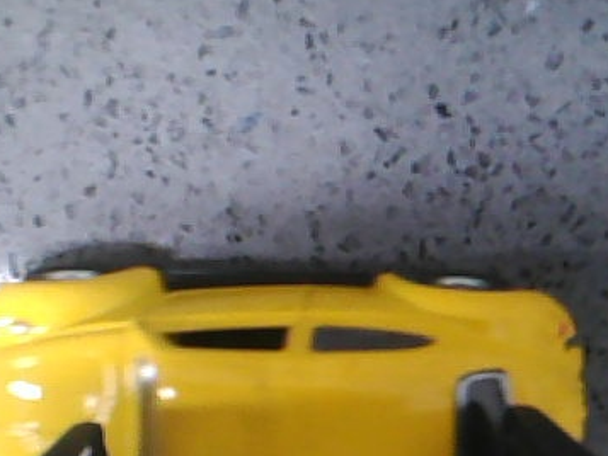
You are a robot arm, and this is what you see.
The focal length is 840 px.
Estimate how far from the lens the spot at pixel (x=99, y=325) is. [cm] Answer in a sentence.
In this image, the depth of the spot at pixel (x=99, y=325) is roughly 12.5 cm.
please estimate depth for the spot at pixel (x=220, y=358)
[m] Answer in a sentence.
Looking through the camera, the spot at pixel (x=220, y=358) is about 0.118 m away.
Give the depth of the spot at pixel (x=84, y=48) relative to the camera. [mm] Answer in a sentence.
Along the camera's viewing axis, the spot at pixel (x=84, y=48) is 154 mm out.
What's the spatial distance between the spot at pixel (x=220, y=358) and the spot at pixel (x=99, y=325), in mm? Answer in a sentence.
The spot at pixel (x=220, y=358) and the spot at pixel (x=99, y=325) are 21 mm apart.
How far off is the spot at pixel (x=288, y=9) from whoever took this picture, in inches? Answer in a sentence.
The camera sees the spot at pixel (x=288, y=9) at a depth of 5.9 in.
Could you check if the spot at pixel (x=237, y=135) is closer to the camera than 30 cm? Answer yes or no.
Yes
